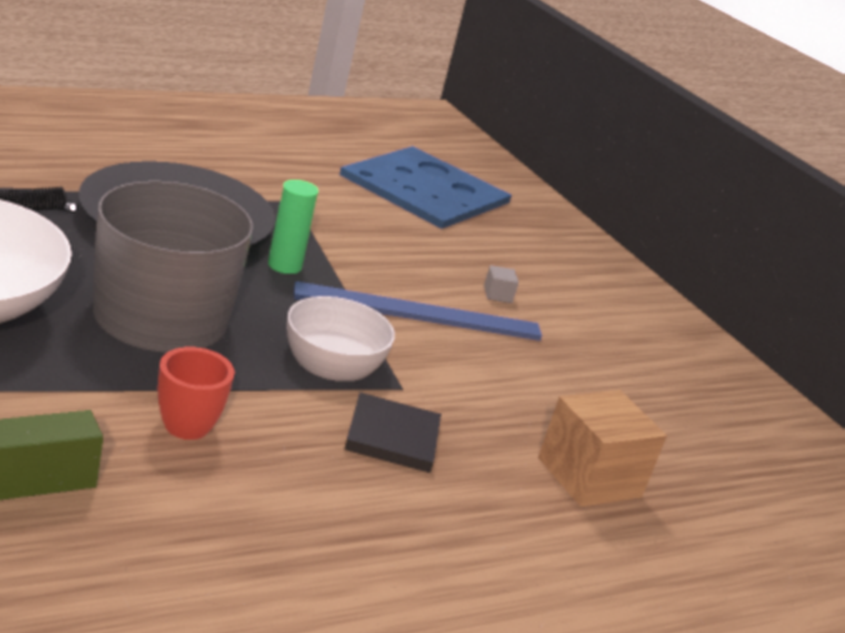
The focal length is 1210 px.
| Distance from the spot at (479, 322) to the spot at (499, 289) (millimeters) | 58 millimeters |
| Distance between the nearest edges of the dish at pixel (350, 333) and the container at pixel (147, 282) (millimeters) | 41 millimeters |
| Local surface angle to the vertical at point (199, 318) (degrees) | 5° |
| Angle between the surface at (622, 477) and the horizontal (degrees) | 90° |
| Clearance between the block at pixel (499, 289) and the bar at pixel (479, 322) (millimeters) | 37 millimeters |
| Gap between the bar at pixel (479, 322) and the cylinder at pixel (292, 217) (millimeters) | 22 millimeters |
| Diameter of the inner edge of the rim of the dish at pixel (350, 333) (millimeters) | 78 millimeters |
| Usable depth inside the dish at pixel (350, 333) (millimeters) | 25 millimeters |
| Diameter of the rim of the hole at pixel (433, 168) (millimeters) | 34 millimeters |
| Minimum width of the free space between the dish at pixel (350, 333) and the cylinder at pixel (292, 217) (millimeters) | 87 millimeters |
